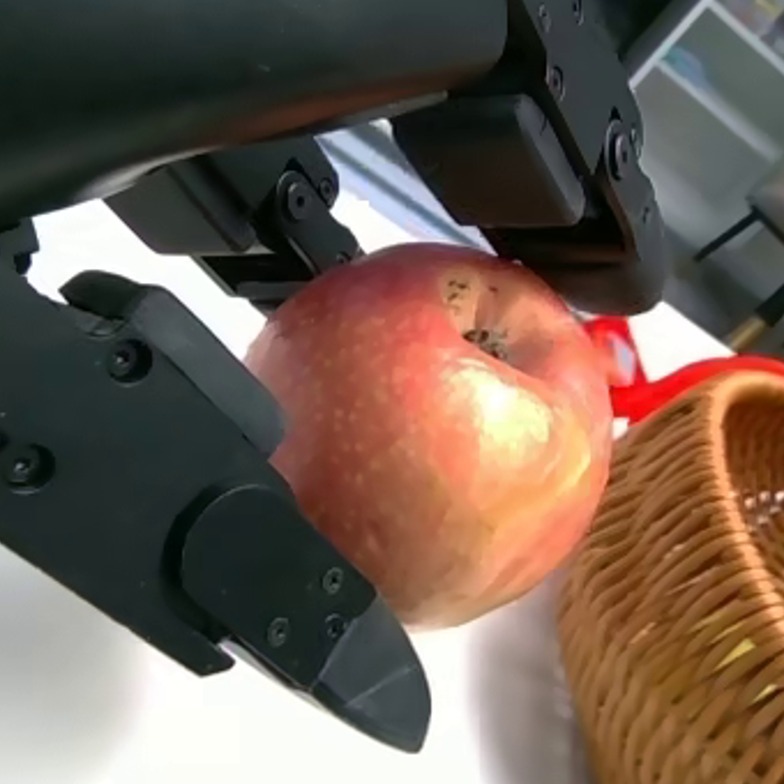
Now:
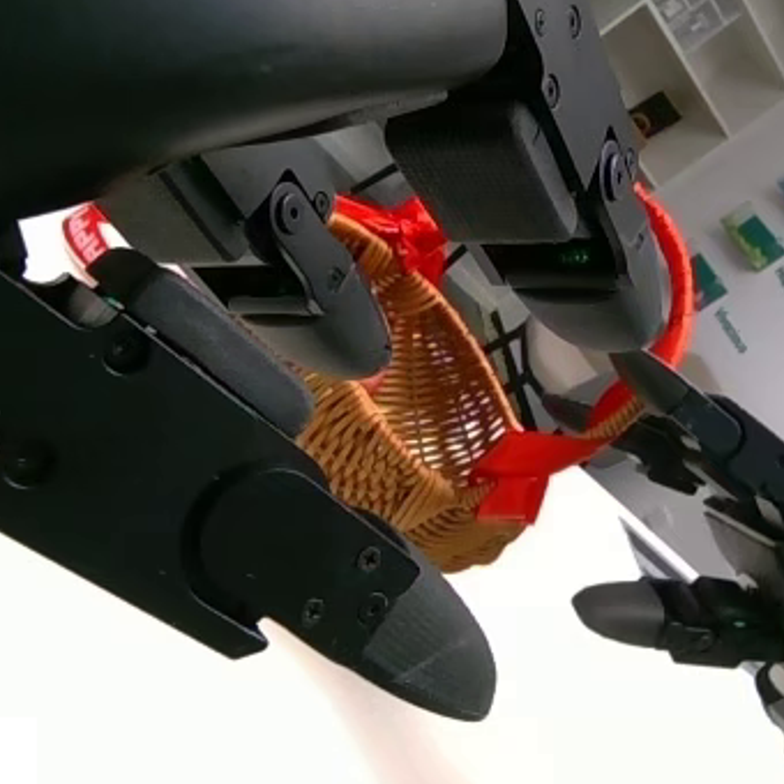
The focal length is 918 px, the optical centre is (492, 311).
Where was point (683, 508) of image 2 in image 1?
out of view
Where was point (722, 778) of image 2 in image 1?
out of view
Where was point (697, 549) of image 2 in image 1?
out of view
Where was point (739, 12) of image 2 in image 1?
out of view
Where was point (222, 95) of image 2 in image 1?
on the gripper
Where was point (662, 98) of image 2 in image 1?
out of view
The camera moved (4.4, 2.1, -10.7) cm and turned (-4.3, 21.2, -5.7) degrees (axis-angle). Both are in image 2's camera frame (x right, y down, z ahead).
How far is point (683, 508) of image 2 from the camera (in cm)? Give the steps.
Same point in image 1: out of view, so can't triangulate
Depth by eye: about 309.7 cm
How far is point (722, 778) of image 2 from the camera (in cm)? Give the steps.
Same point in image 1: out of view, so can't triangulate
Depth by eye: about 68.6 cm
